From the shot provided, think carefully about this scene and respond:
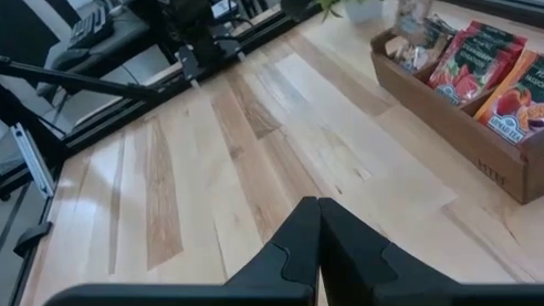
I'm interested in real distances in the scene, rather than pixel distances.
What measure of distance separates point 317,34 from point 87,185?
18.85 inches

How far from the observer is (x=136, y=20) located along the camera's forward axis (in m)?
1.093

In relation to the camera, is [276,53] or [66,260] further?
[276,53]

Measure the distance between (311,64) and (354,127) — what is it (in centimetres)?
19.6

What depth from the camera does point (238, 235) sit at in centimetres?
38.3

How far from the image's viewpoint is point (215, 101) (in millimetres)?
634

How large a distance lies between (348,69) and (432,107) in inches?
7.73

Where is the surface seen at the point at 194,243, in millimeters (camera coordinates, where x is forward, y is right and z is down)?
(404, -86, 101)

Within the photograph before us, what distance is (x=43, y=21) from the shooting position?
3.045 metres

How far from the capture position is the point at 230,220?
1.327 ft

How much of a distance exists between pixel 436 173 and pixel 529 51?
0.127 meters

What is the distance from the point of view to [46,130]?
2.297ft

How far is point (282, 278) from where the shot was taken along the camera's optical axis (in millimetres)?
60

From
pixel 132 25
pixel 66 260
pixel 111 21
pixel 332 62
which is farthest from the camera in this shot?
pixel 111 21

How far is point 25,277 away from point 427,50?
1.931ft

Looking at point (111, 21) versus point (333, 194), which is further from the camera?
point (111, 21)

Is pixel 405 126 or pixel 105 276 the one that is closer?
pixel 405 126

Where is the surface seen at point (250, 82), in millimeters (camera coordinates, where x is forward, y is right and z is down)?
(630, -37, -124)

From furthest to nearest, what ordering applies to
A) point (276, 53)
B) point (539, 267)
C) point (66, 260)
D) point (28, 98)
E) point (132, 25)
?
point (132, 25) → point (28, 98) → point (276, 53) → point (66, 260) → point (539, 267)

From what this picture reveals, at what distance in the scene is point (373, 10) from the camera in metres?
0.588

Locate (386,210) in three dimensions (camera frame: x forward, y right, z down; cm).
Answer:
(32.7, 10.5, 5.3)

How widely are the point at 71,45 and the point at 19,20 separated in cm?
247.5

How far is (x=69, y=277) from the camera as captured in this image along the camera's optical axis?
0.454 m
